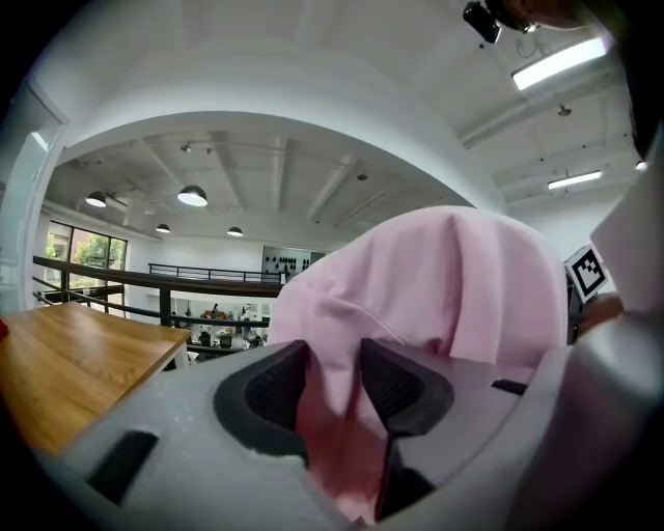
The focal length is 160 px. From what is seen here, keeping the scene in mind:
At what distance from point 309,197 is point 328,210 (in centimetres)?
95.0

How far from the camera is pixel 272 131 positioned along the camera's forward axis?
3.379 feet

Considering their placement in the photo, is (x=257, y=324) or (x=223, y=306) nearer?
(x=257, y=324)

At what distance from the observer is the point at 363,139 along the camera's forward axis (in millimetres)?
1161

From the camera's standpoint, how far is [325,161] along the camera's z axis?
131.42 inches

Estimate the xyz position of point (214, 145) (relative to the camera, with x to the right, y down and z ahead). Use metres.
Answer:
(-2.526, -2.535, 2.373)

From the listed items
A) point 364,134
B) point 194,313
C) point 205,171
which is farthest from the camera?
point 194,313

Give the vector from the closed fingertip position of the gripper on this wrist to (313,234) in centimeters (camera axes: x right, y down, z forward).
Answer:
(-90.1, -143.9, 710.8)

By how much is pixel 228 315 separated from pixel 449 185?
9.450 meters

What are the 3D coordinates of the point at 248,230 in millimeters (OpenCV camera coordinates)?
(-3516, -1406, 5997)

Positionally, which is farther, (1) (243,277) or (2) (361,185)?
(1) (243,277)

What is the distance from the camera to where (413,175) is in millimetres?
1522

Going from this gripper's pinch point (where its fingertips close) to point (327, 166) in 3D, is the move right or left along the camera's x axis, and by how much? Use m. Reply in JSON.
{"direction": "left", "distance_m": 0.155}

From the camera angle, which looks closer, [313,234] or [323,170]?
[323,170]

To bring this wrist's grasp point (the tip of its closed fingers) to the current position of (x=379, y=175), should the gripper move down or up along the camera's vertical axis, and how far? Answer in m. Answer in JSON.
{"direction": "up", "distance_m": 2.404}

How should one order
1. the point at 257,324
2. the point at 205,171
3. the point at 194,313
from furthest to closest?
the point at 194,313, the point at 205,171, the point at 257,324

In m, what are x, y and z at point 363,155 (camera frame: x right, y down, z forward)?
(0.296, -1.057, 1.318)

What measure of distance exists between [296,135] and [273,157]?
2.988 m

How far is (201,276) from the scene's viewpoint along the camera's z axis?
546.7 centimetres

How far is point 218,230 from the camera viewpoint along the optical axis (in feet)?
17.753

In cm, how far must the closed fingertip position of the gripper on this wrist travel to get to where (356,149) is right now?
161.7

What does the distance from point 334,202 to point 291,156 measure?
2422 millimetres

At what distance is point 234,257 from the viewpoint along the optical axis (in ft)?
19.657

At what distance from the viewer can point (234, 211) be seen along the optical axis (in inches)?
224.95

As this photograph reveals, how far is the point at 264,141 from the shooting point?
2.666 meters

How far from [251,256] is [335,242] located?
3.965 meters

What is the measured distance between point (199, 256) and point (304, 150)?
5810 millimetres
